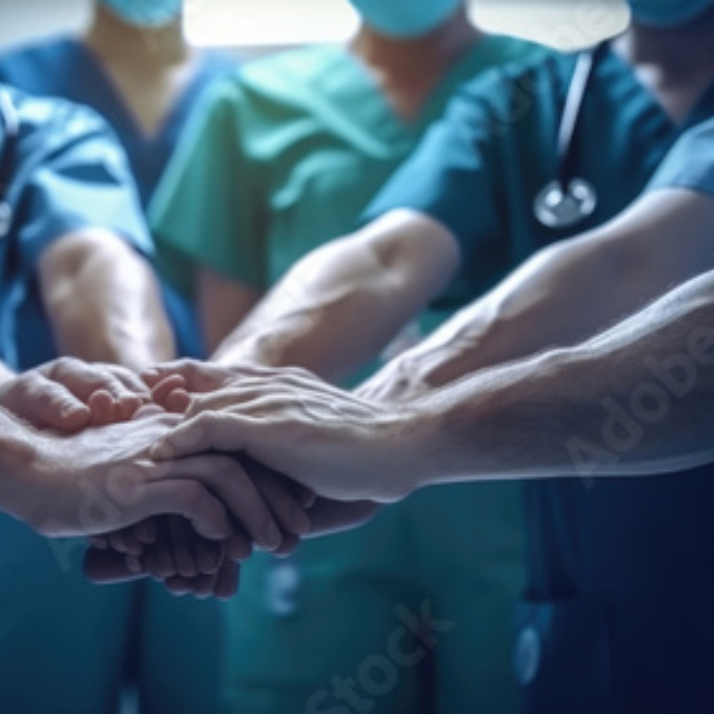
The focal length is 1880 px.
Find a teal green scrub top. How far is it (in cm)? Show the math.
Pixel: (289, 159)
Opposite edges: (161, 246), (498, 36)
Size in pixels = sqrt((498 - 161)**2 + (246 - 36)**2) = 397 px
Physical size ~ 50.8 cm
Distance from the camera = focal length * physical size / size in pixels = 1880 * 50.8 / 397 = 240.6 cm
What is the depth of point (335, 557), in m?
2.28
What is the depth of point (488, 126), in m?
2.27
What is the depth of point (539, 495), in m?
2.14
